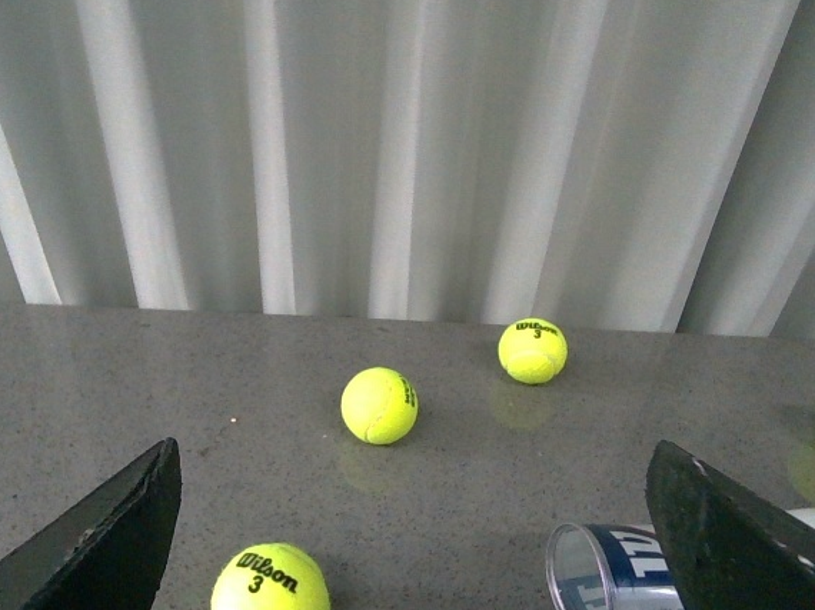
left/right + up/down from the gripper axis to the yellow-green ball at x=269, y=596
5.6 centimeters to the left; 20.5 centimeters down
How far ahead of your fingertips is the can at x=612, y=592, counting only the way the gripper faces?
11.6 centimeters
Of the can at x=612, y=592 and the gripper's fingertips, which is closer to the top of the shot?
the gripper's fingertips
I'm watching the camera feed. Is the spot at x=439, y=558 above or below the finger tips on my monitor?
below
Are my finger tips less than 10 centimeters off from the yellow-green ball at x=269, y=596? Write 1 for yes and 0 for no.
0
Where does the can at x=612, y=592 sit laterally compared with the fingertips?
12.7 centimeters to the right
